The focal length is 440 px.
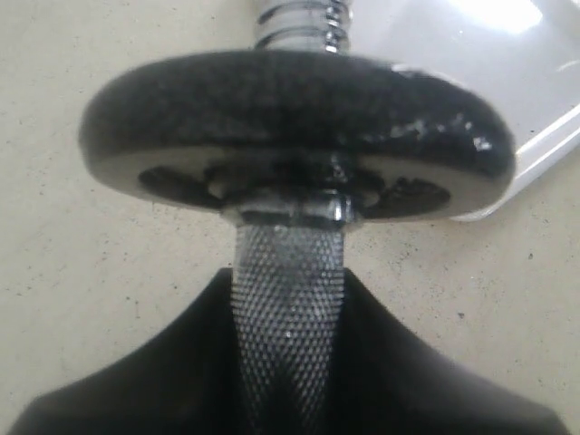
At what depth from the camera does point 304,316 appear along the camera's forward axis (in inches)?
3.33

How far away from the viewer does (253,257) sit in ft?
0.284

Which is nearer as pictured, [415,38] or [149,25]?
[149,25]

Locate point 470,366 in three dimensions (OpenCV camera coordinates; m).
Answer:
(0.083, 0.077, 0.204)

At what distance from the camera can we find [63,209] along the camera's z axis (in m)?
0.195

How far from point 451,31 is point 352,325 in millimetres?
293

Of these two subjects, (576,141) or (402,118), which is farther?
(576,141)

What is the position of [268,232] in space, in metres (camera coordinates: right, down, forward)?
(-0.004, 0.007, 0.085)

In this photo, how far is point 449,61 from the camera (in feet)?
0.991

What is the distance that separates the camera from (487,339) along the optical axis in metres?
0.212

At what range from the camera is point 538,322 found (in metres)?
0.224

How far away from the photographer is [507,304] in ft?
0.735

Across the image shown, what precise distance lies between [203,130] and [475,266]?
0.205 meters

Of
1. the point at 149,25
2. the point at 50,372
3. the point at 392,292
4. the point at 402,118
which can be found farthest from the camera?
the point at 149,25

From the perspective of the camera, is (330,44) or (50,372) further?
(50,372)

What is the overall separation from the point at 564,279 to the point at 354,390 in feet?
0.697

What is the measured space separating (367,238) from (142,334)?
4.37 inches

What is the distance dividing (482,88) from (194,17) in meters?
0.188

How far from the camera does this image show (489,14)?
1.117 feet

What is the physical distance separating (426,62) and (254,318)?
0.258 m

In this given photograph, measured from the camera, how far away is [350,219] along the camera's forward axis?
87 millimetres

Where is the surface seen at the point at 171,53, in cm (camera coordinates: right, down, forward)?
(-6.5, -8.0, 24.9)

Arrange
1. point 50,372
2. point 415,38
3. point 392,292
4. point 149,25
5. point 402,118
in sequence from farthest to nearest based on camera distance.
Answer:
point 415,38
point 149,25
point 392,292
point 50,372
point 402,118
